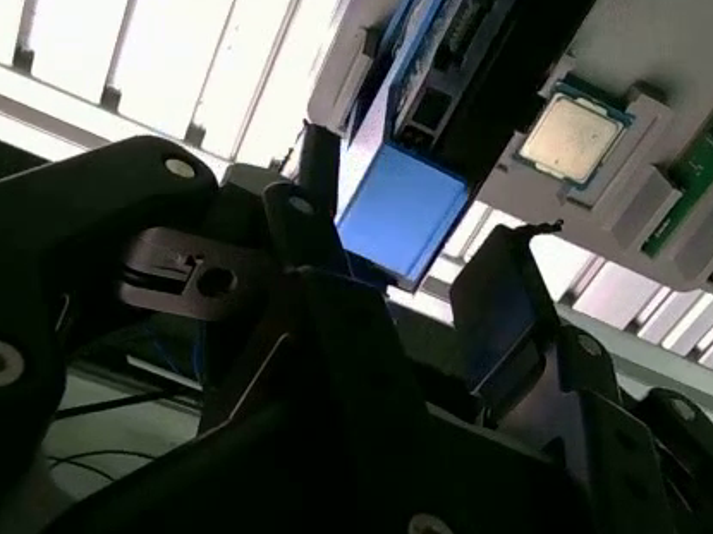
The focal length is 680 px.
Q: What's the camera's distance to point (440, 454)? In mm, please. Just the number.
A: 74
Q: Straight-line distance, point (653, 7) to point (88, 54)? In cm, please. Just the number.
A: 23.1
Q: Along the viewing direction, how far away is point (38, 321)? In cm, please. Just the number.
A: 6.9
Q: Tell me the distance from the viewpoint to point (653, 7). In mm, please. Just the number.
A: 258
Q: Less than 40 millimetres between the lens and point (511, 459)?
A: no
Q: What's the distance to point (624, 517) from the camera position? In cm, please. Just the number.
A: 7.8
